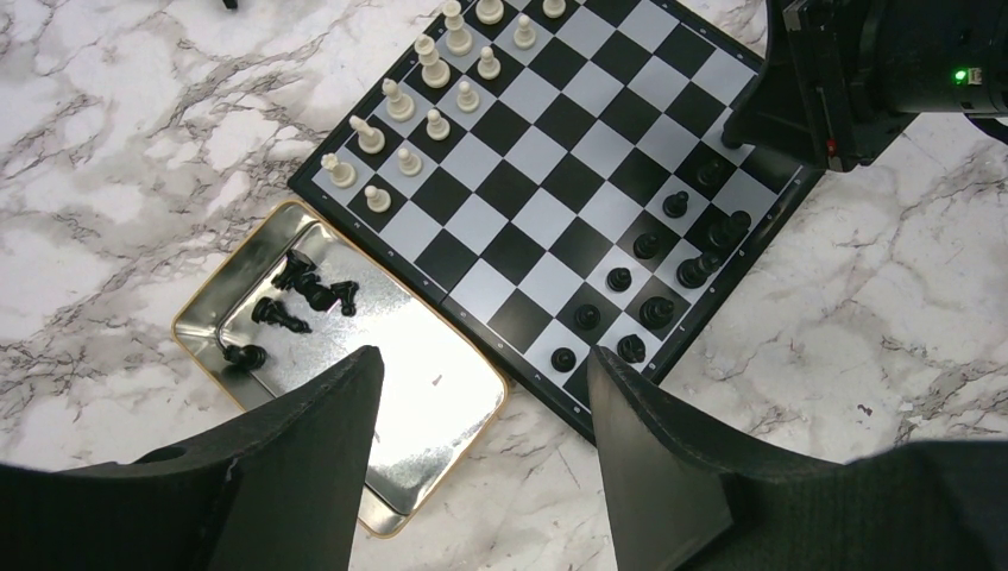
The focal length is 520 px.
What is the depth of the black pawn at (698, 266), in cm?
31.4
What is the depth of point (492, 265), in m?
0.343
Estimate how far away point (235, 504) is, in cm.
6.7
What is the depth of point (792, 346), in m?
0.341
